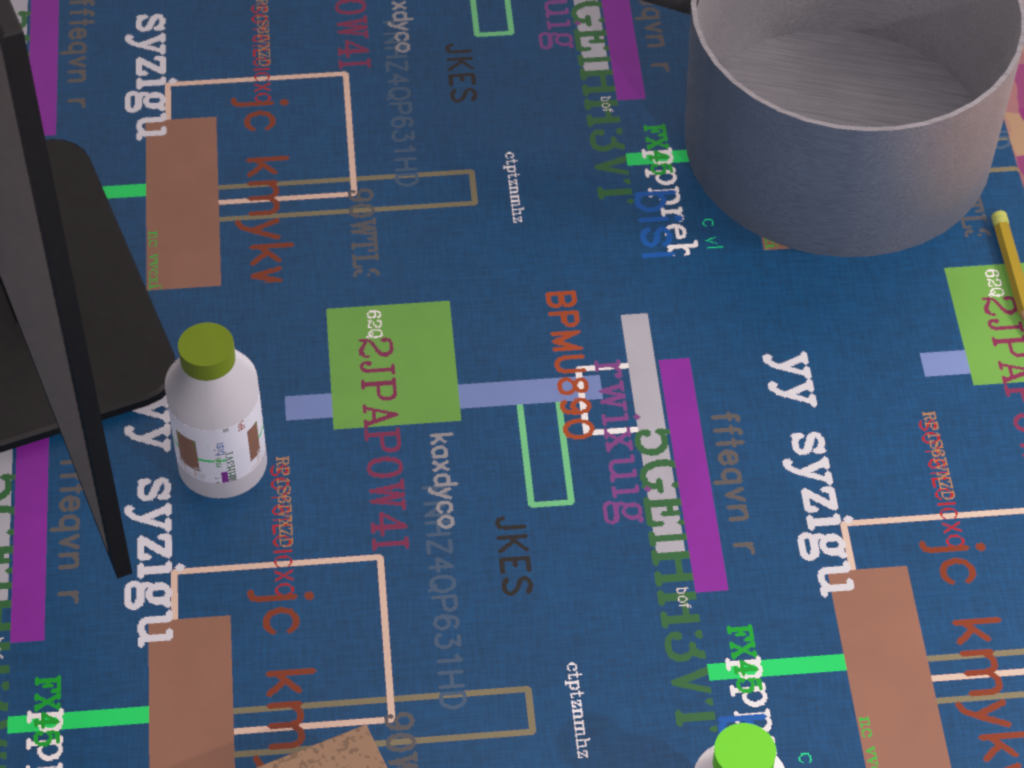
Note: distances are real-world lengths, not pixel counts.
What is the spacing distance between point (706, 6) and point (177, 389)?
0.430 metres

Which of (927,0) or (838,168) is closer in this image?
(838,168)

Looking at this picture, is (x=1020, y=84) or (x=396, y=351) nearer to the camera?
(x=396, y=351)

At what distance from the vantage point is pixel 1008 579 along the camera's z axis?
1.428 meters

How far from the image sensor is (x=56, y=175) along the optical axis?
1594 millimetres

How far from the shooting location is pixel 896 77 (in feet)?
5.439

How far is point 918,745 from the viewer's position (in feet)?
4.476

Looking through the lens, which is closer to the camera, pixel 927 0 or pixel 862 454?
pixel 862 454

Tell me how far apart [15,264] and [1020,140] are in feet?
5.855

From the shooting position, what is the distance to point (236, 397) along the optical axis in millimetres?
1400

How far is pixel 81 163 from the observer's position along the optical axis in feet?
5.250

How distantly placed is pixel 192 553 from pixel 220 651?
0.067 meters

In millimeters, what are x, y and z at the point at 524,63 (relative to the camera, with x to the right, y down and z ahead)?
(8, -208, 1669)

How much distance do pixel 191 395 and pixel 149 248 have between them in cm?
20.3

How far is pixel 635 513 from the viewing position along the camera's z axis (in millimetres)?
1454

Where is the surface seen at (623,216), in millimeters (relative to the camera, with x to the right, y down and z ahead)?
(69, -103, 1589)

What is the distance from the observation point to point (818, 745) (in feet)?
4.475
